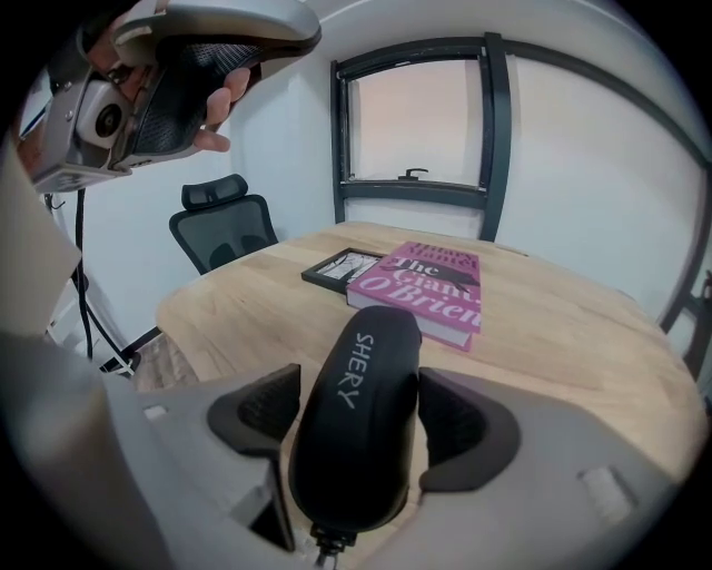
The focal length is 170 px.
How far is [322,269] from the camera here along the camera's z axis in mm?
317

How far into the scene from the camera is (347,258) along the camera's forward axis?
1.179ft

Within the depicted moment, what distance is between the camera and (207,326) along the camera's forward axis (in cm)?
19.4

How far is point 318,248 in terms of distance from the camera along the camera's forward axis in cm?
45.2

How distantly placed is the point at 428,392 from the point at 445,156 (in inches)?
41.51

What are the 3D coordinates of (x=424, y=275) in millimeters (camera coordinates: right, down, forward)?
(101, -13, 242)

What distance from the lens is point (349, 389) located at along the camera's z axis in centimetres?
7.9

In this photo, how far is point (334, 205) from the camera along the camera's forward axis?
1105 millimetres

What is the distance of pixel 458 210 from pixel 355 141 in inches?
30.68

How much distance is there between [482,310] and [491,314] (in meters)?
0.015

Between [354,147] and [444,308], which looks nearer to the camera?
[444,308]

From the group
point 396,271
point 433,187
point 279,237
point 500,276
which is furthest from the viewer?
point 279,237

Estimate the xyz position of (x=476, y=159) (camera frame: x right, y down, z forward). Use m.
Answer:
(0.606, -0.632, 0.629)

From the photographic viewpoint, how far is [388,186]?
903mm

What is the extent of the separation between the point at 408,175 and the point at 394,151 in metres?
0.169

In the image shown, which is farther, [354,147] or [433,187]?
[354,147]

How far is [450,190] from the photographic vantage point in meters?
0.735

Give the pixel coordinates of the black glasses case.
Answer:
[362,412]
